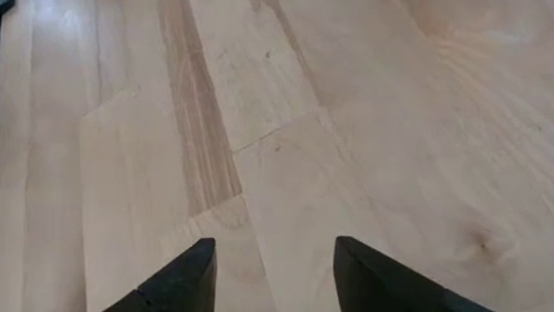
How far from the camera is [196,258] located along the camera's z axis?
0.09 m

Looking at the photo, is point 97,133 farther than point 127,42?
No

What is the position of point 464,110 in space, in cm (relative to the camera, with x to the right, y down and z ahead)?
(6.5, -1.6, 15.2)

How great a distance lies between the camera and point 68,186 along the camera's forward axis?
221 millimetres

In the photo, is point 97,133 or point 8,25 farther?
point 8,25

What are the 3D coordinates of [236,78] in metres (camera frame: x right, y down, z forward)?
(-0.020, -0.038, 0.203)

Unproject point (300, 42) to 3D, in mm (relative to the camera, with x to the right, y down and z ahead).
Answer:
(10, -53, 196)

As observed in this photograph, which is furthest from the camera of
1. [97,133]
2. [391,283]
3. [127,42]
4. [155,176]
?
[127,42]

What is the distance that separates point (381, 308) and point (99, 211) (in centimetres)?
16.8

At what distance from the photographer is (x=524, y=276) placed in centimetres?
12.4

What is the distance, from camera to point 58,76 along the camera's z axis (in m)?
0.27

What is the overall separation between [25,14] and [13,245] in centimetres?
21.7

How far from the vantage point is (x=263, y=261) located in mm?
157

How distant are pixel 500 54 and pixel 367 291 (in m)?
0.11

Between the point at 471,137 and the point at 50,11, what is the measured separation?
319 mm

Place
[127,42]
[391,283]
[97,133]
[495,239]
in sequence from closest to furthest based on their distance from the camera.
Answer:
[391,283] → [495,239] → [97,133] → [127,42]

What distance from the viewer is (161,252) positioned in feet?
0.58

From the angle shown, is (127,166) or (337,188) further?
(127,166)

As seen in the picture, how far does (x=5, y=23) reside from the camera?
34.5cm

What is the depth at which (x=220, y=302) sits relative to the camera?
157 millimetres

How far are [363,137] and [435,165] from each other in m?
0.03

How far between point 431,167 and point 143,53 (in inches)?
6.96

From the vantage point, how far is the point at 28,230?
220 mm
